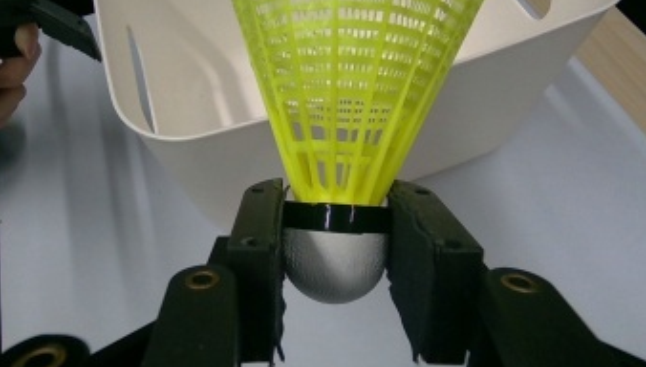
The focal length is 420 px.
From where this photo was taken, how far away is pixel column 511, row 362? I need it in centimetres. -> About 5.6 cm
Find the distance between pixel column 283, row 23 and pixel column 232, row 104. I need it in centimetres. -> About 28.8 cm
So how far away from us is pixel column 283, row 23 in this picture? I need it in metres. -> About 0.080 m
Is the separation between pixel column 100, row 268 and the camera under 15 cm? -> No
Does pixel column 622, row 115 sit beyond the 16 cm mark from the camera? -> Yes
